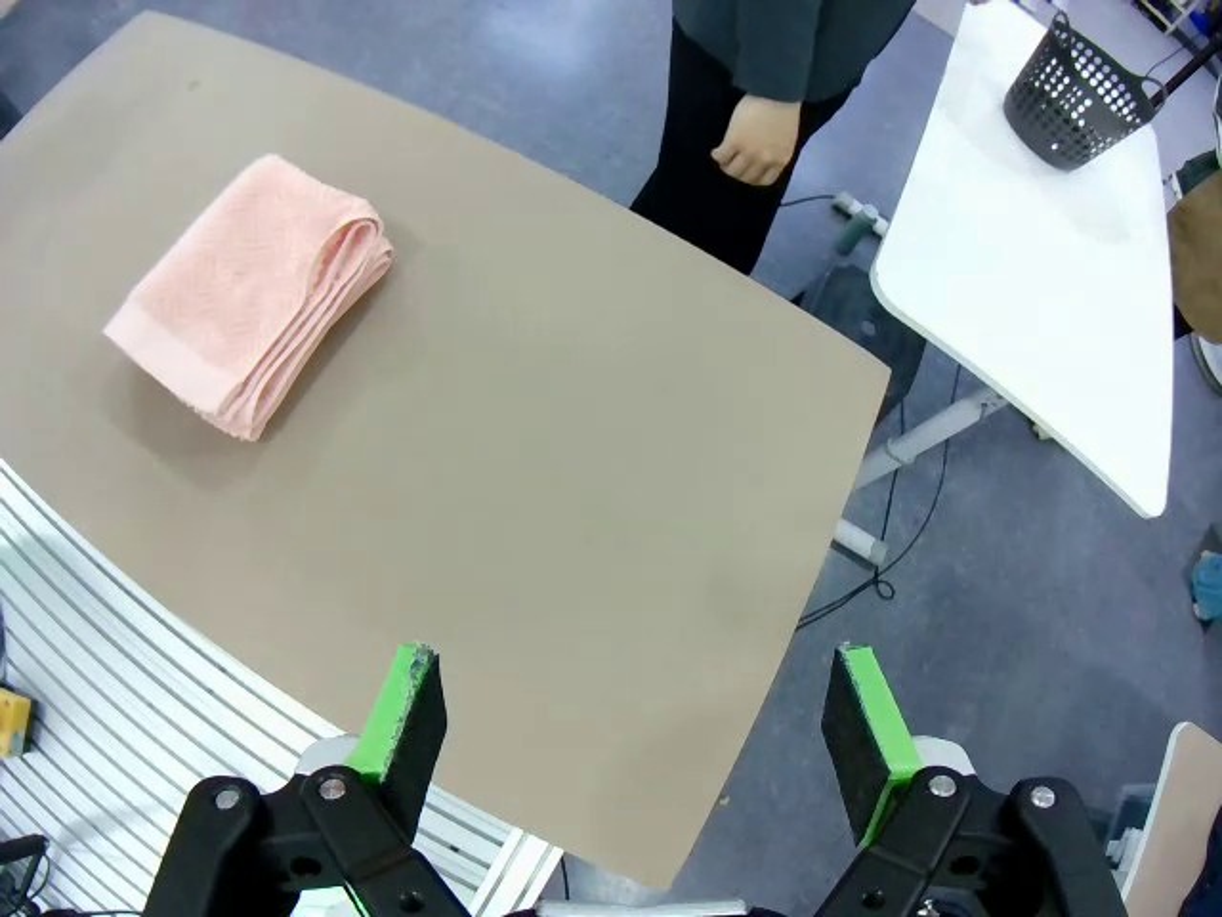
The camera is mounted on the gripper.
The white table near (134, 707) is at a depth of 611 millimeters.
